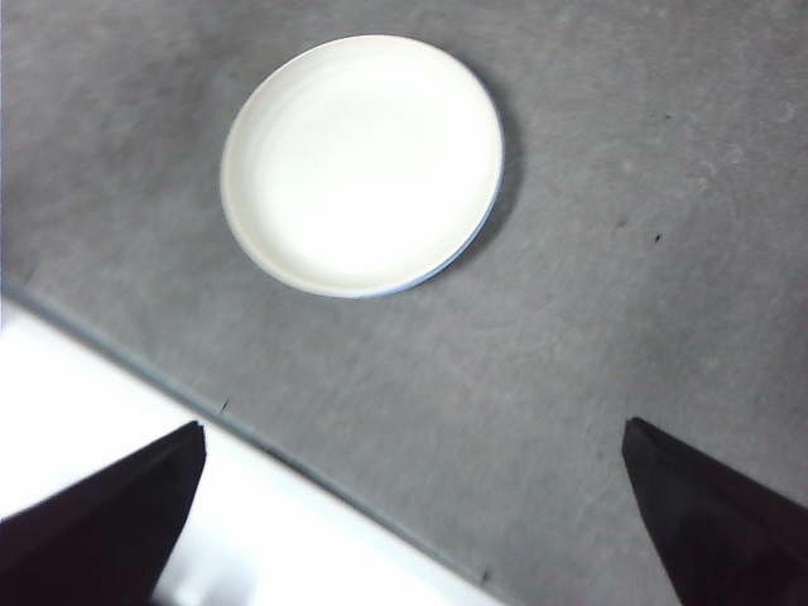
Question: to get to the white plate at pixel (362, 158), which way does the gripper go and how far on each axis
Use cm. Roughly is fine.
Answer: left by 4 / up by 2 / forward by 34

